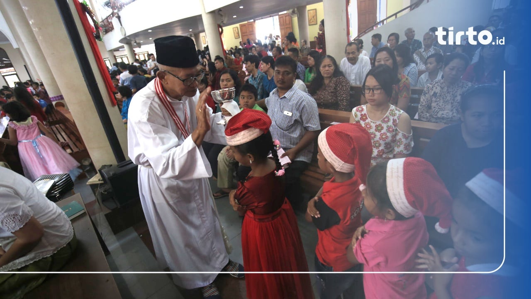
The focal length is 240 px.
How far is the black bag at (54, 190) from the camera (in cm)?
192.7
